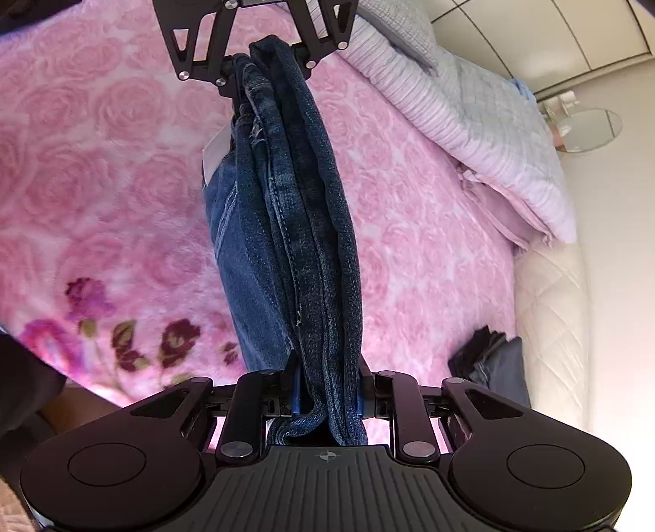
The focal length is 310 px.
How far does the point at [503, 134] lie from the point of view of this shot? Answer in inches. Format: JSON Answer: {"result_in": 31.6}
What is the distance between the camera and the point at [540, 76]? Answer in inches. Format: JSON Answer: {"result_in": 50.5}
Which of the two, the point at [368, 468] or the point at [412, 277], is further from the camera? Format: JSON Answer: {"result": "point at [412, 277]"}
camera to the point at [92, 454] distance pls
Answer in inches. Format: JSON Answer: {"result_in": 1.6}
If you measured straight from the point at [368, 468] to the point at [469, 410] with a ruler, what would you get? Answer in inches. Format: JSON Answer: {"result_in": 1.3}
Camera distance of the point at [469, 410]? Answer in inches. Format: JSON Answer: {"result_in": 2.7}
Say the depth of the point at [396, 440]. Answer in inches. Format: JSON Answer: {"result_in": 2.3}
